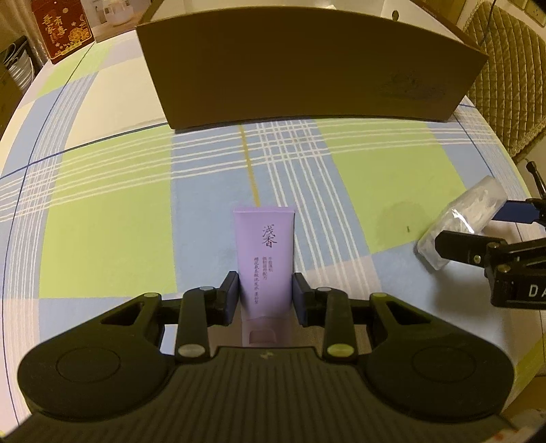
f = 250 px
Input: please estimate depth for the surface at [457, 364]
Give it in cm. A rough figure will do.
Output: 4 centimetres.
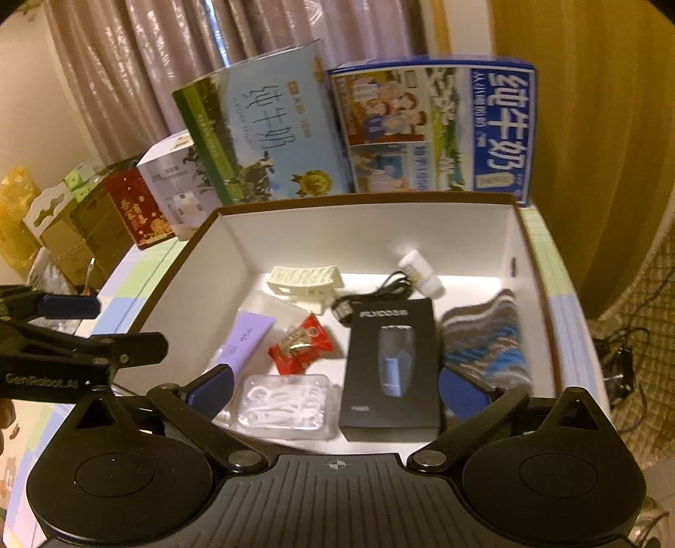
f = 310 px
Input: please estimate depth for the surface at [418, 365]
Give it in cm. A rough figure will do.
Output: 25 centimetres.
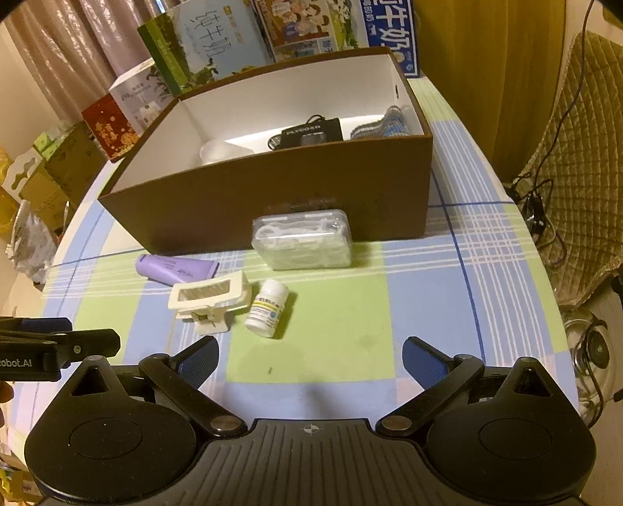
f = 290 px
Input: please estimate depth for the surface at [490, 384]
Give it in cm. A rough figure will do.
Output: 8 centimetres.
